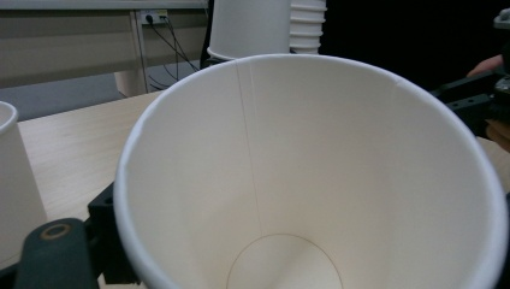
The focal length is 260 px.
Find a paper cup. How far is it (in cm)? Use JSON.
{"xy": [307, 178], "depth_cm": 11.8}
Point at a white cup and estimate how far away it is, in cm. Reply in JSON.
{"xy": [22, 208], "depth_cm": 19.4}
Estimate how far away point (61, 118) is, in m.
0.41
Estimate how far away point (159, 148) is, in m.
0.08
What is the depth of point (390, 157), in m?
0.09
